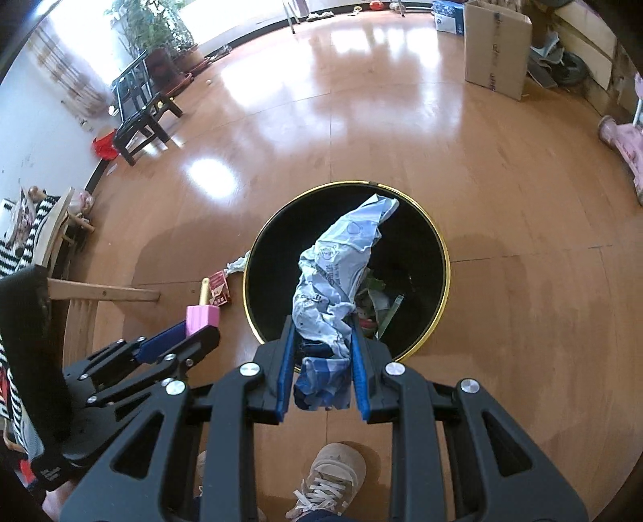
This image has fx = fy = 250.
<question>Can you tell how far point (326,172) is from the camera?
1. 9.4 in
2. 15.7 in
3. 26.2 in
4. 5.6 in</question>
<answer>3</answer>
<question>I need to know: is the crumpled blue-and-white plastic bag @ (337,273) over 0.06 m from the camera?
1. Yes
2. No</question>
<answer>1</answer>
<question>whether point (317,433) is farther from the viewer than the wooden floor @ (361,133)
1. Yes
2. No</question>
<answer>2</answer>
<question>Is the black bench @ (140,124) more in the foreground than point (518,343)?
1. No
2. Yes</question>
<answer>1</answer>
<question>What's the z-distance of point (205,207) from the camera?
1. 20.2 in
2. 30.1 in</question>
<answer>2</answer>
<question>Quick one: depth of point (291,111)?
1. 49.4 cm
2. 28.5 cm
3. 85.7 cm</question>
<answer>3</answer>
